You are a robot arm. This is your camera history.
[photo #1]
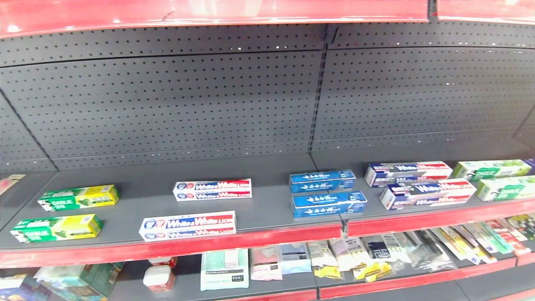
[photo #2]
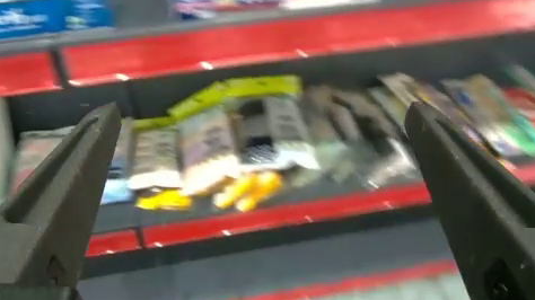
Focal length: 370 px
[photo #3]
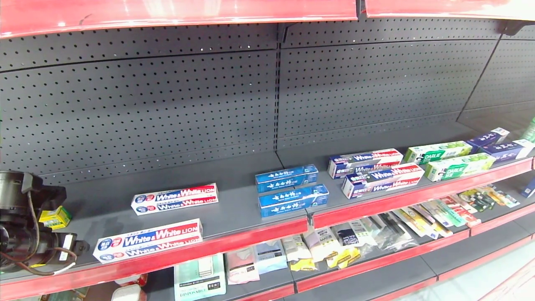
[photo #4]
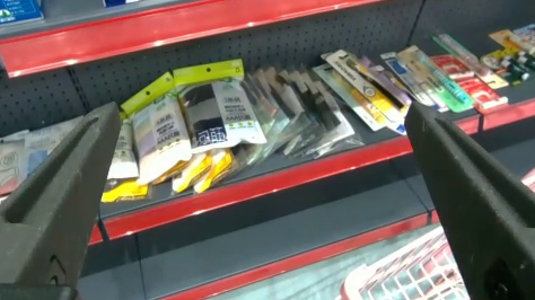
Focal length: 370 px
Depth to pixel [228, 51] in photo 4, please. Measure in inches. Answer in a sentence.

Pixel [228, 51] in photo 4 is at a depth of 33.7 inches.

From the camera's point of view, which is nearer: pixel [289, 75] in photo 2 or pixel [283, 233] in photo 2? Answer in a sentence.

Of pixel [289, 75] in photo 2 and pixel [283, 233] in photo 2, the camera is closer to pixel [289, 75] in photo 2.

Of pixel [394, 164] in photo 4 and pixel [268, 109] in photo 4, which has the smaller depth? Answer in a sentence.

Comparing pixel [394, 164] in photo 4 and pixel [268, 109] in photo 4, the smaller distance from the camera belongs to pixel [268, 109] in photo 4.

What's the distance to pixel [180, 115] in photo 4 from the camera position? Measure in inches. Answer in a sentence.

The photo places pixel [180, 115] in photo 4 at a depth of 29.5 inches.

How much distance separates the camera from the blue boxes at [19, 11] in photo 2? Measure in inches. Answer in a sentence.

The distance between the lens and the blue boxes at [19, 11] in photo 2 is 13.6 inches.

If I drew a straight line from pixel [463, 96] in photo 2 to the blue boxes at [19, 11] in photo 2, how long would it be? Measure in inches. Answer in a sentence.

The real-world distance between pixel [463, 96] in photo 2 and the blue boxes at [19, 11] in photo 2 is approximately 36.8 inches.

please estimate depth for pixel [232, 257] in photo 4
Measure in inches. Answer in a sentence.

The distance from the camera to pixel [232, 257] in photo 4 is 41.2 inches.

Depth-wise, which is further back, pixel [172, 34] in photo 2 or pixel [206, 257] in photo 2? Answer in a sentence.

Between pixel [172, 34] in photo 2 and pixel [206, 257] in photo 2, the one lying at greater depth is pixel [206, 257] in photo 2.

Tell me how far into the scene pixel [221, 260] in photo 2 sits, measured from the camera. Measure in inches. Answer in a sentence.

The depth of pixel [221, 260] in photo 2 is 41.2 inches.

